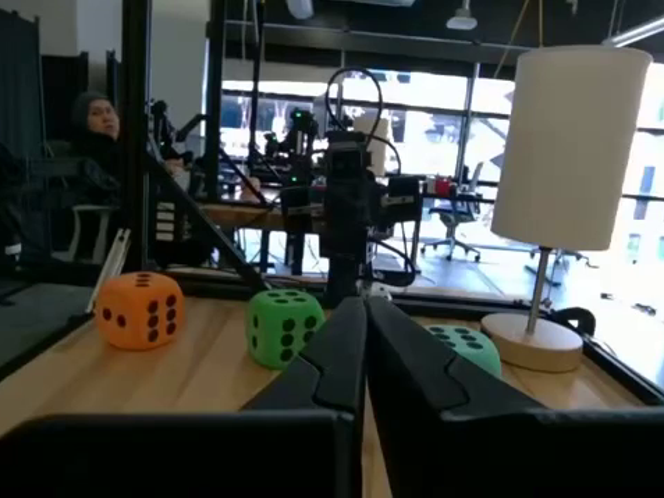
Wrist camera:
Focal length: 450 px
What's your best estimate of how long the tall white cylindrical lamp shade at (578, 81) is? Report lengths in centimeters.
about 23.7 cm
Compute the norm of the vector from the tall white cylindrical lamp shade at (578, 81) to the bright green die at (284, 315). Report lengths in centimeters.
about 43.8 cm
